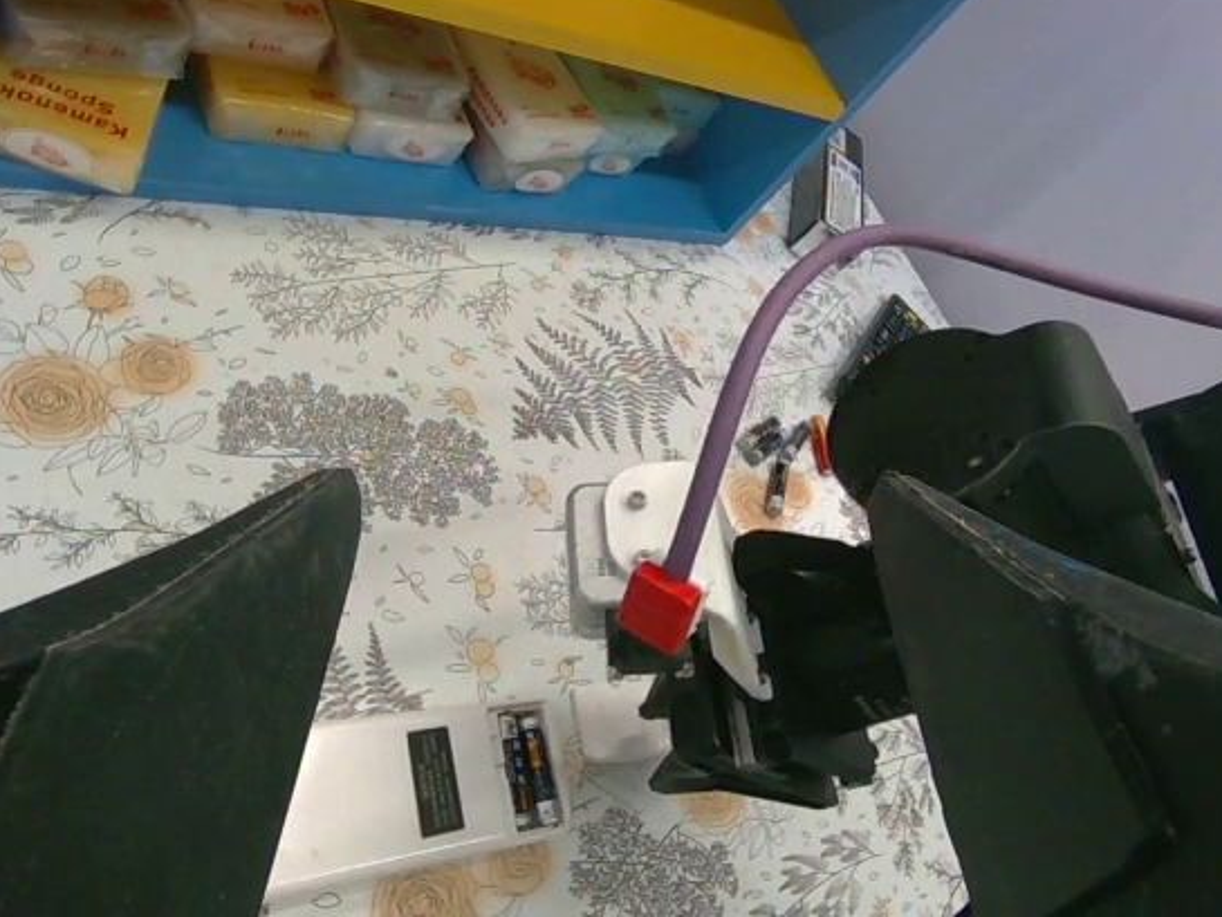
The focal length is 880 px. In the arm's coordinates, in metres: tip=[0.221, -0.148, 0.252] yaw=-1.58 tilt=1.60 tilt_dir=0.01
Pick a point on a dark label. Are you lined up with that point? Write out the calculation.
Dark label: pixel (433, 770)
Going straight down, the gripper lands at: (230, 822)
Error right in the image ≈ 0.062 m
Error up in the image ≈ 0.025 m
Image right, in the arm's axes = (cos(yaw), sin(yaw)) = (cos(-1.58), sin(-1.58)) = (-0.009, -1.000)
Image up, in the arm's axes = (-sin(yaw), cos(yaw)) = (1.000, -0.009)
Move = error right · image right + error up · image up = 0.062 · (-0.009, -1.000) + 0.025 · (1.000, -0.009) = (0.024, -0.062) m
Goal = tip + move = (0.221, -0.148) + (0.024, -0.062) = (0.245, -0.210) m
Length of the move = √(0.024² + (-0.062)²) = 0.066 m
Lined up (within 0.02 m)? 0.066 ≥ 0.02, so no
